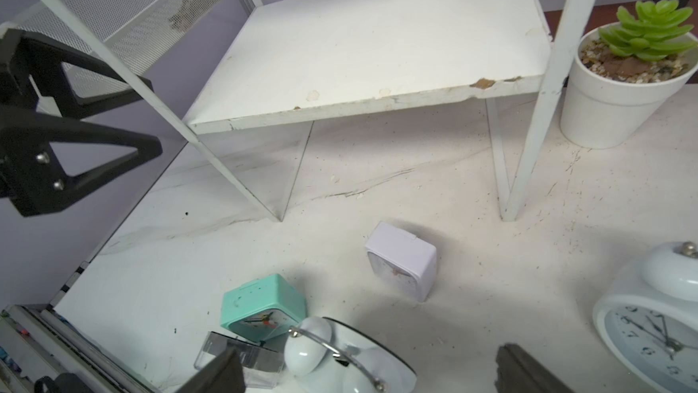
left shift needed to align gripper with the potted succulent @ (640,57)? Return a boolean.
False
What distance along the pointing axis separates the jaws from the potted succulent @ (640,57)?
203 mm.
